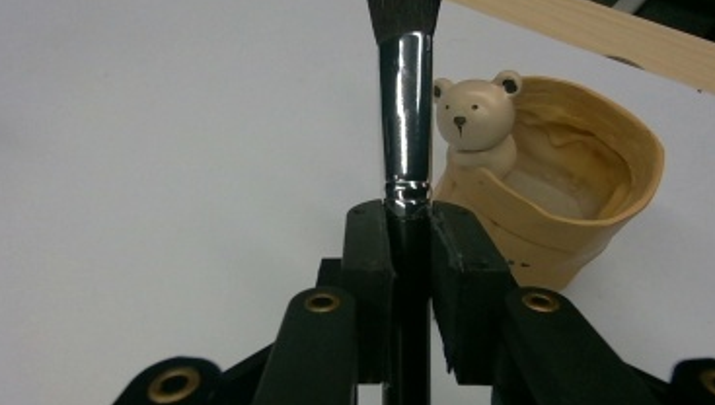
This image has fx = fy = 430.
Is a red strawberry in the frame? No
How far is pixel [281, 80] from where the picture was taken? Roughly 31.0 cm
